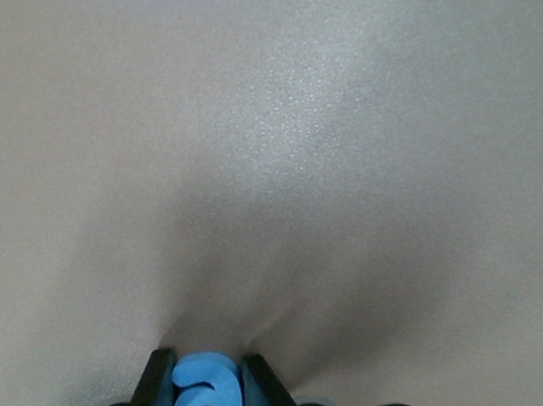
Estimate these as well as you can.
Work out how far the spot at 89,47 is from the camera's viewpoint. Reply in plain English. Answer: The camera is separated from the spot at 89,47 by 6in.
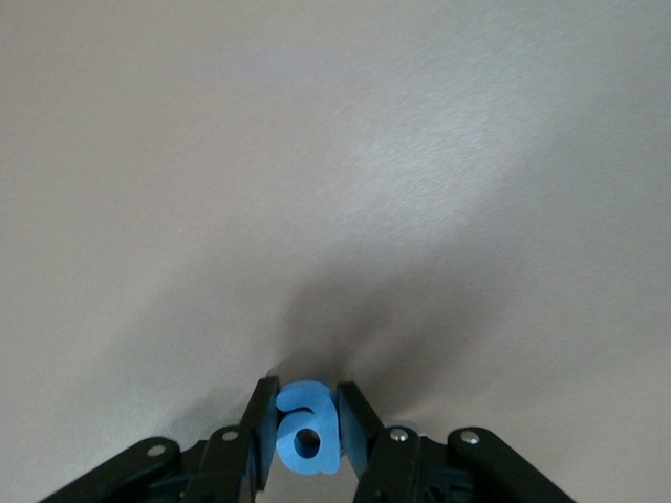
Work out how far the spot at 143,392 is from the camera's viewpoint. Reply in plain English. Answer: The camera is separated from the spot at 143,392 by 6in.
